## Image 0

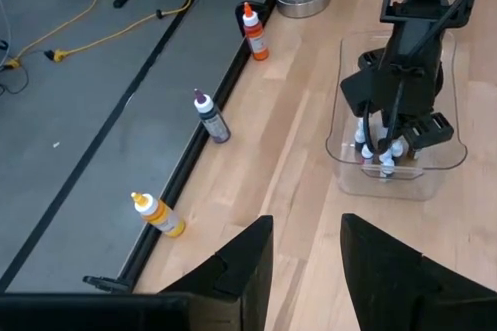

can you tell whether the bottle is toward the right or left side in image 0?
left
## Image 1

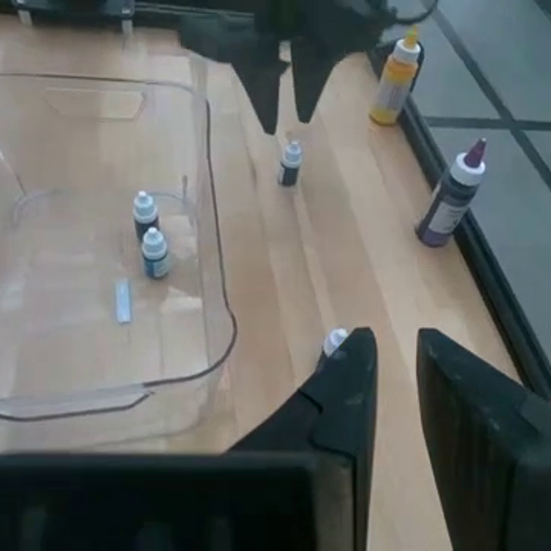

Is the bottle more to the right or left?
right
